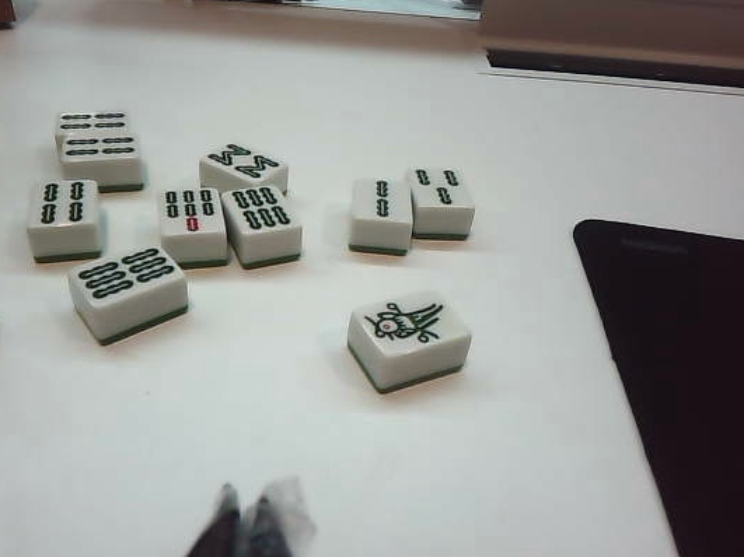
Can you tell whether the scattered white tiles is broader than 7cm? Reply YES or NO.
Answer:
NO
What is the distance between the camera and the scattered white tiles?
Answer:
About 27.4cm
